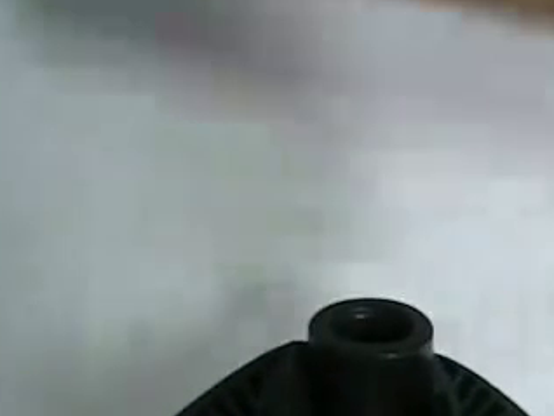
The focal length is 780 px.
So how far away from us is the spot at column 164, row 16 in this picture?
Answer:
About 5.7 in.
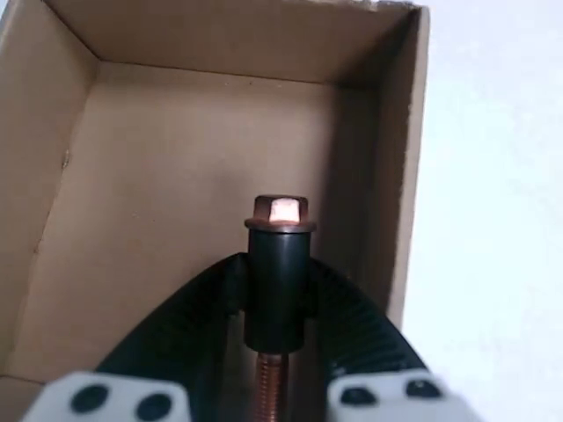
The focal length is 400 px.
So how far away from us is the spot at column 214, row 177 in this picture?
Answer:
About 7.1 in.
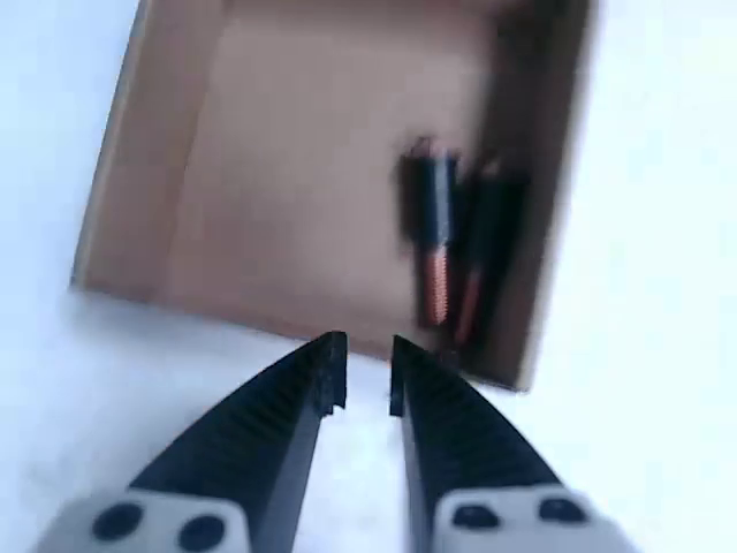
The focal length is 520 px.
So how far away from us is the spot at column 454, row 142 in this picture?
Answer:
About 8.5 in.
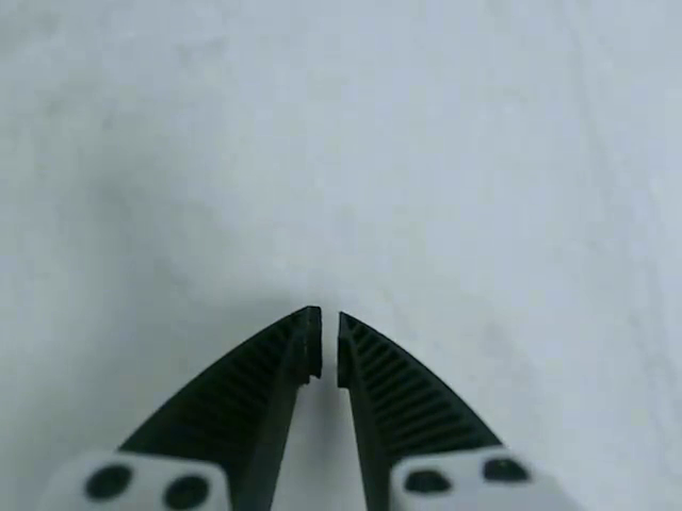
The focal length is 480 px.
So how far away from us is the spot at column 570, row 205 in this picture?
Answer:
About 6.7 in.
